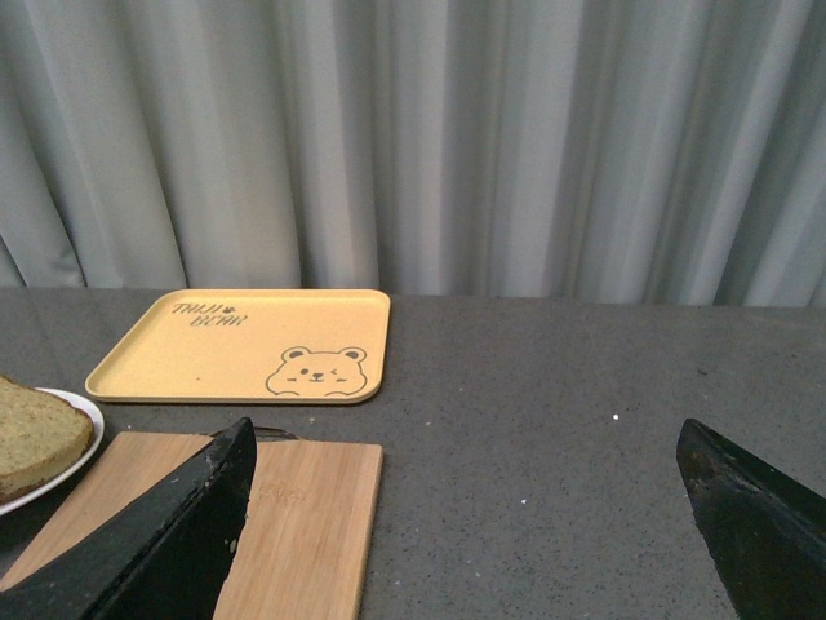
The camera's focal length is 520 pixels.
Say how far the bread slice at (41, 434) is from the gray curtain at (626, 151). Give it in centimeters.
~67.9 cm
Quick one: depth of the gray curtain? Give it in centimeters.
~63.3 cm
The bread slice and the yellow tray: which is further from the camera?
The yellow tray
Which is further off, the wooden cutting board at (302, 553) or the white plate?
The white plate
